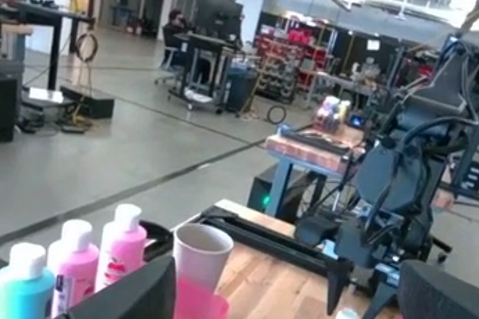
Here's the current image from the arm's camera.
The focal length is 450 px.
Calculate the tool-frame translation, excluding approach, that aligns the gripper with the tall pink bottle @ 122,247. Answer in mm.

Move 151 millimeters to the left and 158 millimeters down.

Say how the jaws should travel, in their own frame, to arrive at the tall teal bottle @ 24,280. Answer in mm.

In the tool frame, the offset from the fingertips to the tall teal bottle @ 24,280 is 202 millimeters to the left, 133 millimeters down and 242 millimeters forward.

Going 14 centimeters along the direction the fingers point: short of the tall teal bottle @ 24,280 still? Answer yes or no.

Yes.

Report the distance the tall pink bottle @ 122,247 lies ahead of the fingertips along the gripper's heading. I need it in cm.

Close to 36 centimeters.

